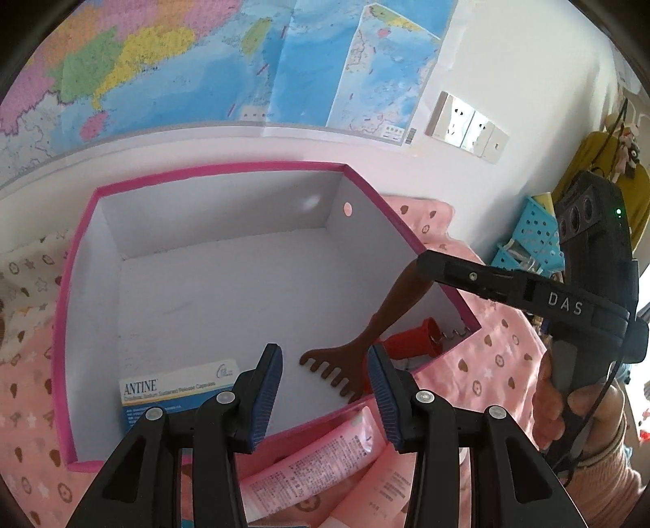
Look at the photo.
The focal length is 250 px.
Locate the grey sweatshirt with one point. not in this picture
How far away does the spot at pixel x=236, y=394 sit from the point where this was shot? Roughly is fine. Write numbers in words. eight centimetres
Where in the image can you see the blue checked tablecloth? no blue checked tablecloth visible
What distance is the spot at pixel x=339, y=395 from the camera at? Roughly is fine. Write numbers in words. twenty-one centimetres
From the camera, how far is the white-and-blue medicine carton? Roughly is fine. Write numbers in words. fifteen centimetres
